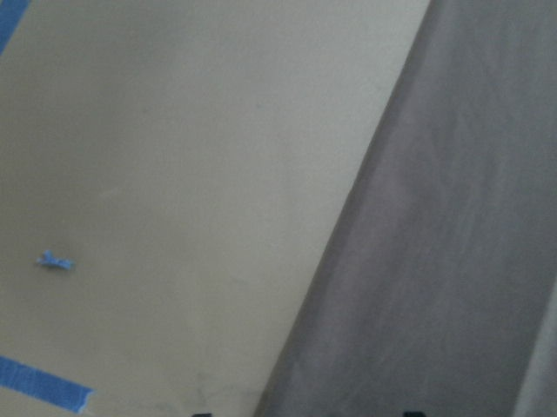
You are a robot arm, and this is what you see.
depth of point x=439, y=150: 18.6 cm
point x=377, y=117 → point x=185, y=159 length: 8.7 cm
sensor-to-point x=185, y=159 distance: 17.0 cm
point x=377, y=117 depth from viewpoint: 18.3 cm
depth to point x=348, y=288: 17.3 cm
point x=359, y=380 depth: 17.1 cm
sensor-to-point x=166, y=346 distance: 16.2 cm
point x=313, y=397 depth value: 16.7 cm
